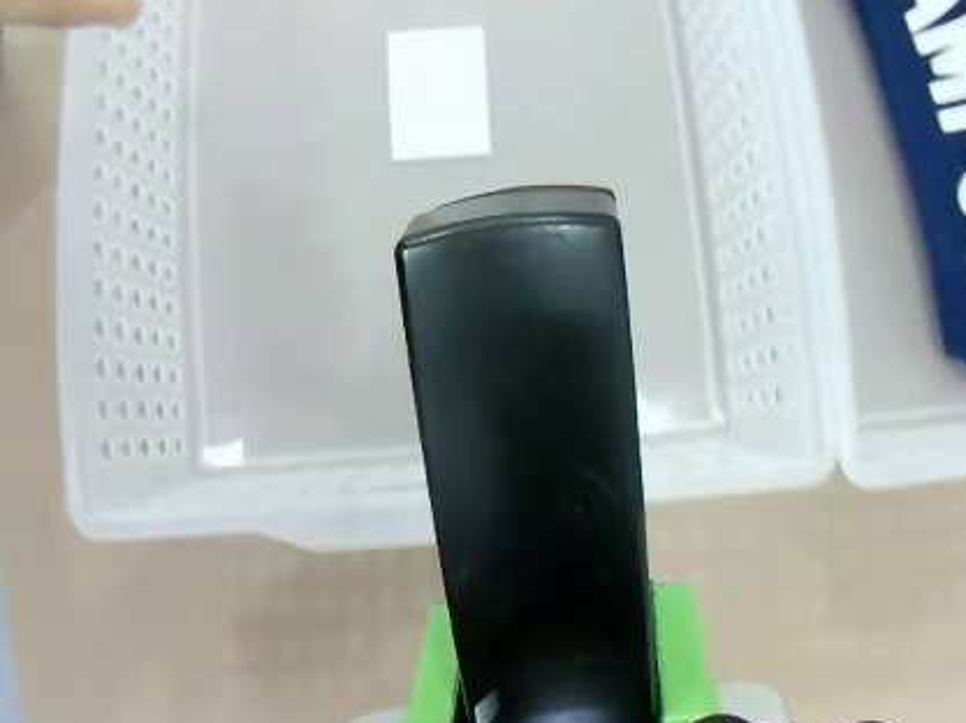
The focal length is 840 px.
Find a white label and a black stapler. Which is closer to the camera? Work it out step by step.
White label: pixel (436, 91), depth ≈ 29.1 cm
Black stapler: pixel (531, 543), depth ≈ 10.5 cm
Depths: 10.5 < 29.1
Answer: black stapler
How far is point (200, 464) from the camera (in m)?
0.29
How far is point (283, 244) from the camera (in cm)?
29.1
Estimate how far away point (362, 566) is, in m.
0.29
